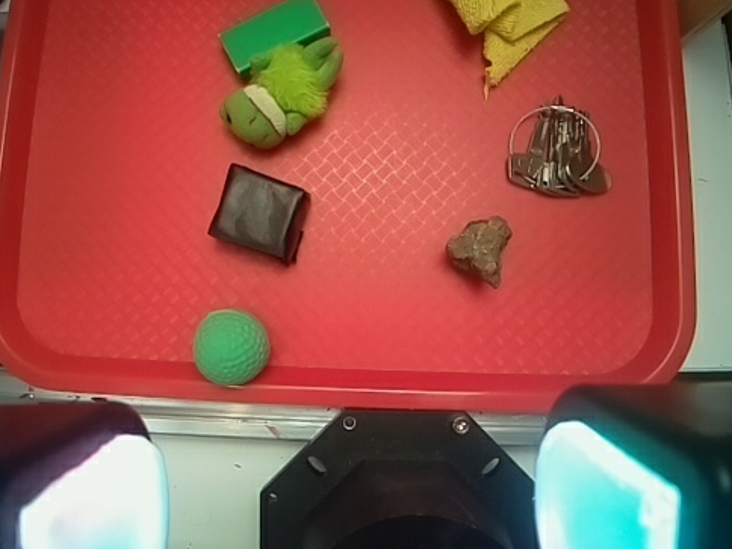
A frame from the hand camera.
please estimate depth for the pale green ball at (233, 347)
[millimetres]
257 mm.
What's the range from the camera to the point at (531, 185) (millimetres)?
298 mm.
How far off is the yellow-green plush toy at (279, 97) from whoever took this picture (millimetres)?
270 mm.
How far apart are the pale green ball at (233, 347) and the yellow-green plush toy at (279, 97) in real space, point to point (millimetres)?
138 mm.
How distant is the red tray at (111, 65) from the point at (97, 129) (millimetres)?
41 mm.
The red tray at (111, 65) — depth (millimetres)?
289 mm.
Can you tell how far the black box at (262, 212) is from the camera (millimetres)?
273 mm.
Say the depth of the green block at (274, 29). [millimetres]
279 mm.
